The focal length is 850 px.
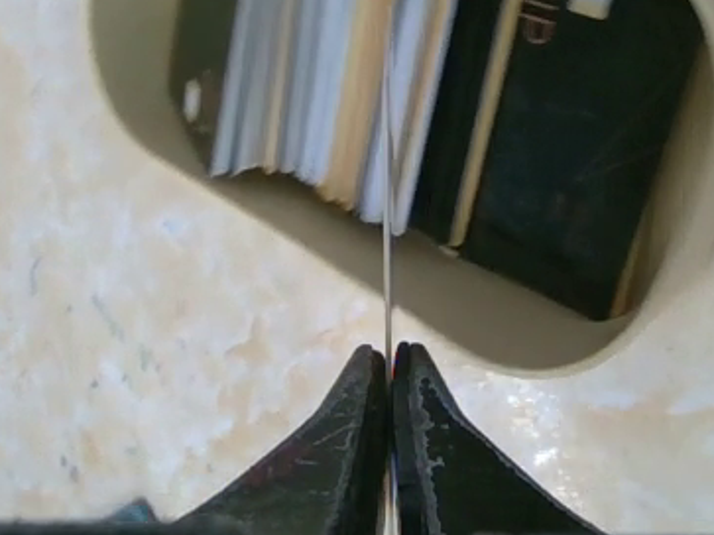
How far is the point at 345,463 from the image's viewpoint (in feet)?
0.303

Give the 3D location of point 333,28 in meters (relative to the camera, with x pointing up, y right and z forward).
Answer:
(0.061, -0.006, 0.216)

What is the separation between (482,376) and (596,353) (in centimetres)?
7.8

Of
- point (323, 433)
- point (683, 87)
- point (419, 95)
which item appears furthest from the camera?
point (419, 95)

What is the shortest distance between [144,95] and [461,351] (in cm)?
13.9

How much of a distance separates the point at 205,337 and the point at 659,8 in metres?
0.214

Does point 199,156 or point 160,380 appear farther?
point 160,380

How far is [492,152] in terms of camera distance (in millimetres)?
207

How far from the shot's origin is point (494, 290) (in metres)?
0.215

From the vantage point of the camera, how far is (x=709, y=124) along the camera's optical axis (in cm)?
18.2

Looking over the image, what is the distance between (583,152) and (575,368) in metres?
0.052

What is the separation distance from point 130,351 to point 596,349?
0.779ft

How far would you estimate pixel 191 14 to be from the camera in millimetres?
253

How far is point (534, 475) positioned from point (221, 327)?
133 mm

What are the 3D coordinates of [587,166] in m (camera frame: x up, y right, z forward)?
(0.024, 0.055, 0.198)

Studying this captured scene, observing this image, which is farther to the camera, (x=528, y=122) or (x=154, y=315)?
(x=154, y=315)

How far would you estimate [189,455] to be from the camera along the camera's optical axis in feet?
1.183

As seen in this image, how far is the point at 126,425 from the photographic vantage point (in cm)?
38.5

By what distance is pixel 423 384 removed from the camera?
0.397ft

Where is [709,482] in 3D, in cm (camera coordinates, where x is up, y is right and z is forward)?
(-5.6, 9.1, 21.5)

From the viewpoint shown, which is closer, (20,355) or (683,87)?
(683,87)

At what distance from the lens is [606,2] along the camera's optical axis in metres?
0.184

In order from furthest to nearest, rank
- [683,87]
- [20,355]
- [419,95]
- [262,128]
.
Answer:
[20,355]
[262,128]
[419,95]
[683,87]
